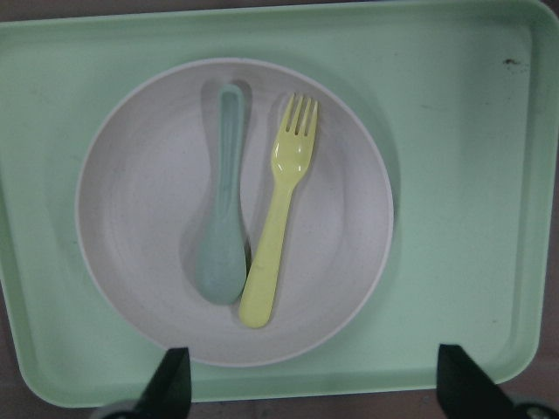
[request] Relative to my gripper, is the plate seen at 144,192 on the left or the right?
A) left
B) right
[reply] A
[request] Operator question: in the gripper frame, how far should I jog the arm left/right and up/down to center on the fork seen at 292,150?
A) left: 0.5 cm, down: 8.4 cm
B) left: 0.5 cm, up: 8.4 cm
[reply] B
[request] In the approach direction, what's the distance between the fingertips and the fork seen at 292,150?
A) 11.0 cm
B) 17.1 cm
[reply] A
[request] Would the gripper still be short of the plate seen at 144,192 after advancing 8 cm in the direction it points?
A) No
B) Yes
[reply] B
